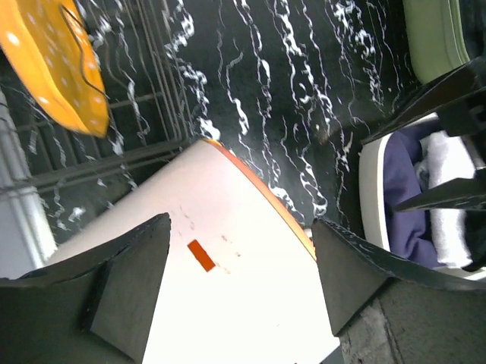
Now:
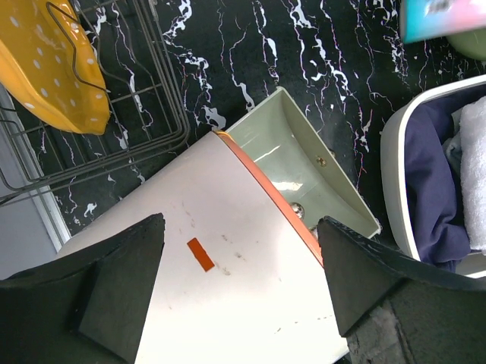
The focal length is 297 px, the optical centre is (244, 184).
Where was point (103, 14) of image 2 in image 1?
[108, 22]
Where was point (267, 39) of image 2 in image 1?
[262, 61]
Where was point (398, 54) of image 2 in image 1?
[375, 85]
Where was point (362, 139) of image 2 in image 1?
[343, 158]
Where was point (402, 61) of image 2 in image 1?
[378, 91]
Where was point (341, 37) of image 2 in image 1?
[327, 66]
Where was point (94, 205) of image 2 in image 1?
[82, 210]
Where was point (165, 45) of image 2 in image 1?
[166, 57]
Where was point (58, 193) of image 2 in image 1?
[43, 195]
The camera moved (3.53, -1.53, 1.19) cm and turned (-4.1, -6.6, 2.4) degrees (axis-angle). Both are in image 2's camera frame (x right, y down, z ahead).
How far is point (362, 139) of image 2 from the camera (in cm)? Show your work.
Match in image 1: (343, 158)
Lens distortion: small
Without the rotation = (343, 158) rotated by (4.1, 6.6, -2.4) degrees = (382, 130)
Shift in x = 382 − 362 = 20 px
Pixels from centre = 382 − 244 = 138 px
Depth = (focal length × move right − pixels from centre × move ahead) / shift = (297 × 3.53 − 138 × 1.19) / 20 = (1048.41 − 164.22) / 20 = 884.19 / 20 = 44.2 cm
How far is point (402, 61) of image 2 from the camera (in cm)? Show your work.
Match in image 1: (378, 91)
Lens distortion: small
Without the rotation = (378, 91) rotated by (4.1, 6.6, -2.4) degrees = (421, 54)
Shift in x = 421 − 402 = 19 px
Pixels from centre = 421 − 244 = 177 px
Depth = (focal length × move right − pixels from centre × move ahead) / shift = (297 × 3.53 − 177 × 1.19) / 19 = (1048.41 − 210.63) / 19 = 837.78 / 19 = 44.1 cm
